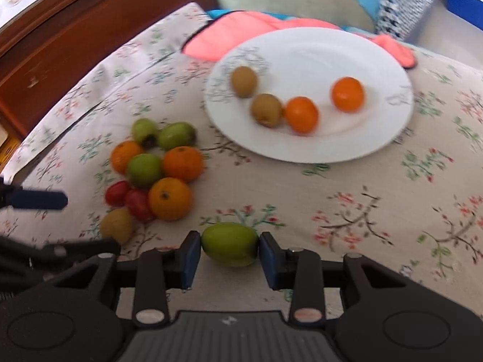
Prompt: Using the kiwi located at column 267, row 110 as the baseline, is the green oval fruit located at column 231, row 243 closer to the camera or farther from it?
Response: closer

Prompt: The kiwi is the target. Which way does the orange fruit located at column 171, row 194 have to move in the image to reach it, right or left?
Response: right

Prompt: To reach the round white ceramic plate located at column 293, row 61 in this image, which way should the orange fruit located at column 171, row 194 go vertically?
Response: up

